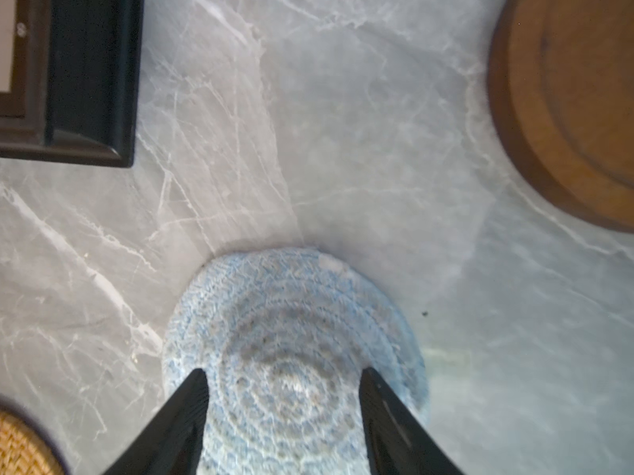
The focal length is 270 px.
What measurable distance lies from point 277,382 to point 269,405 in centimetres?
1.0

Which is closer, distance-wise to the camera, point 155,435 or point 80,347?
point 155,435

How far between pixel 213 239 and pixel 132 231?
3.9 cm

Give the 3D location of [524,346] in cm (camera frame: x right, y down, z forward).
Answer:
(7.4, 3.7, 10.9)

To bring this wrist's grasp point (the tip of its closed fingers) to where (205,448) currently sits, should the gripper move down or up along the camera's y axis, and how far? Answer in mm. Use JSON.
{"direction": "down", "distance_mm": 36}

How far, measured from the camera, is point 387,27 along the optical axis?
104 mm

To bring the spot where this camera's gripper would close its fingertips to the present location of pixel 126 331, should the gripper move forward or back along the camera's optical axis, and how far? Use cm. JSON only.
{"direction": "forward", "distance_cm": 1.9}

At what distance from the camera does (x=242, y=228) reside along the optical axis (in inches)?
4.32

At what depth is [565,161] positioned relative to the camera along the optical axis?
9.7 centimetres

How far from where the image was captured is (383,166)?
0.107m

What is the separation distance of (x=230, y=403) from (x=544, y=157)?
141 mm

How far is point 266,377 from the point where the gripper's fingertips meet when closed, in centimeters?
1.5

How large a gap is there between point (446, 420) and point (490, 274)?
0.181 ft

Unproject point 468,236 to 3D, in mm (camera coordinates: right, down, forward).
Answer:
(55, -1, 107)

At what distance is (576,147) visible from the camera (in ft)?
0.319

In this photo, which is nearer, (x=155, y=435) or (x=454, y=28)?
(x=155, y=435)

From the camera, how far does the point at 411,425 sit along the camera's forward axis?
72 mm

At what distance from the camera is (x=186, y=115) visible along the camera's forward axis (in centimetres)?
10.7

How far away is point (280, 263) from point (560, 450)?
0.120 metres

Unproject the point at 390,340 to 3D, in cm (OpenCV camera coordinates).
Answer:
(2.6, 3.6, 10.5)

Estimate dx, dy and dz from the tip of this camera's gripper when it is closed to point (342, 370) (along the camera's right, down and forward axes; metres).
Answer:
(0.023, 0.000, 0.011)

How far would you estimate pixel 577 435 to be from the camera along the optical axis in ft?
0.365

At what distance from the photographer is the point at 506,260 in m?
0.108

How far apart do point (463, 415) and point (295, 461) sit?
6.7 cm
